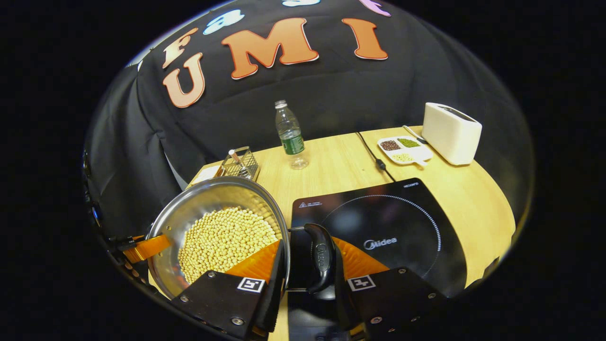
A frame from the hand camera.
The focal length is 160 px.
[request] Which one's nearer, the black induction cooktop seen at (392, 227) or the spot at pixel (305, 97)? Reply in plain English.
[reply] The nearer one is the black induction cooktop seen at (392, 227).
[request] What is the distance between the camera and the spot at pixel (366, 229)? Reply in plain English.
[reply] Its depth is about 191 mm.
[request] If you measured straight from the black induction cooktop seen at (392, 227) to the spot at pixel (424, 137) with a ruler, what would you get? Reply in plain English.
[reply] Around 429 mm, point to point.
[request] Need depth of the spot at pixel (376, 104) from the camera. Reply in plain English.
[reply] The depth is 530 mm.
